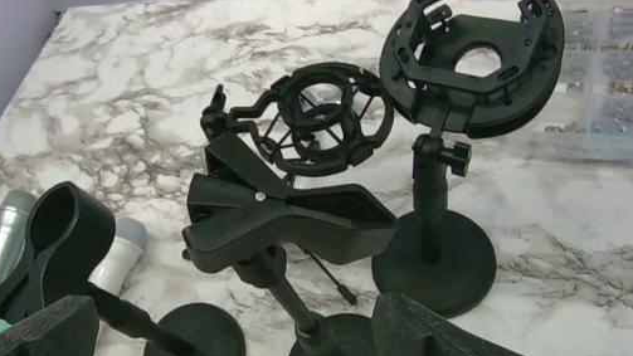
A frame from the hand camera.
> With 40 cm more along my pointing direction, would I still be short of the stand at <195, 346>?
No.
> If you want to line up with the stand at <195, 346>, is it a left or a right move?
Left.
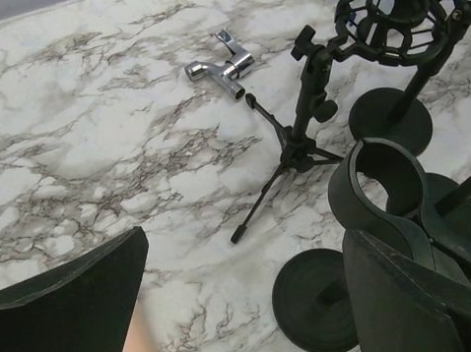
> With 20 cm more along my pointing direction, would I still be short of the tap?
Yes.
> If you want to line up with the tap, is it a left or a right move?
Left.
